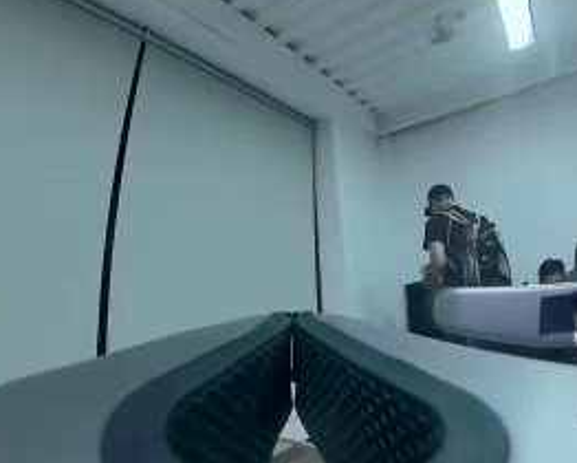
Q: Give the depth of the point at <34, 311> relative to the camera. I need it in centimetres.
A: 122.7
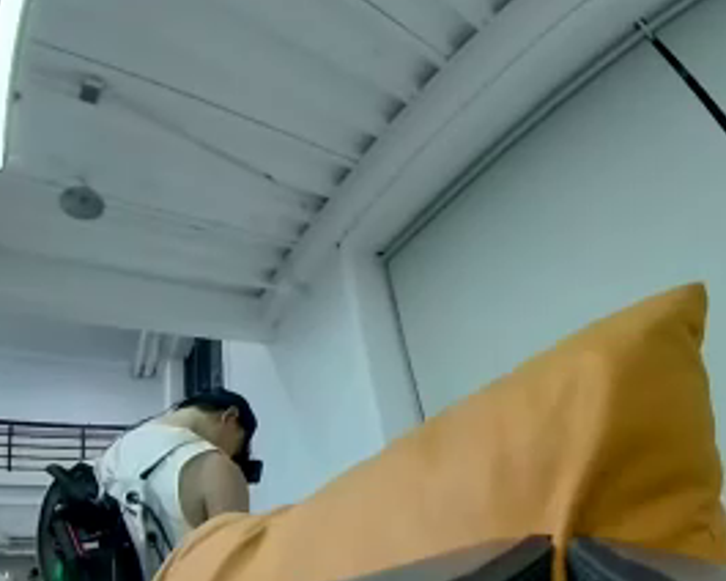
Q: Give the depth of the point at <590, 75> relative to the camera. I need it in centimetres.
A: 142.7
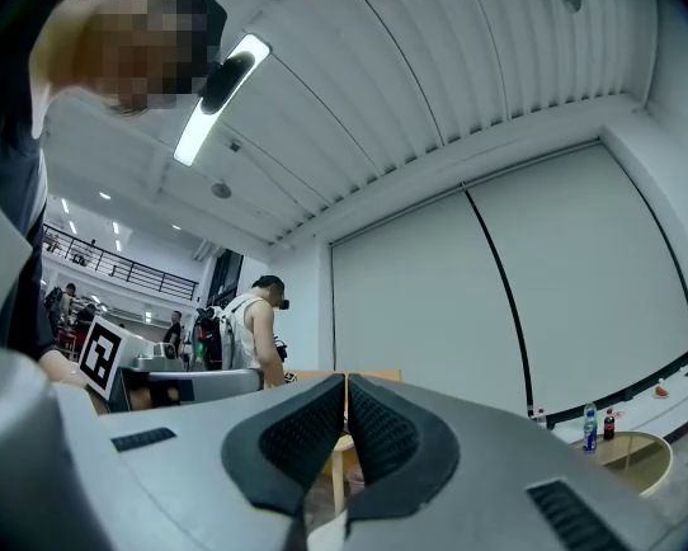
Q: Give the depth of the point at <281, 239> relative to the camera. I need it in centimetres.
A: 291.5
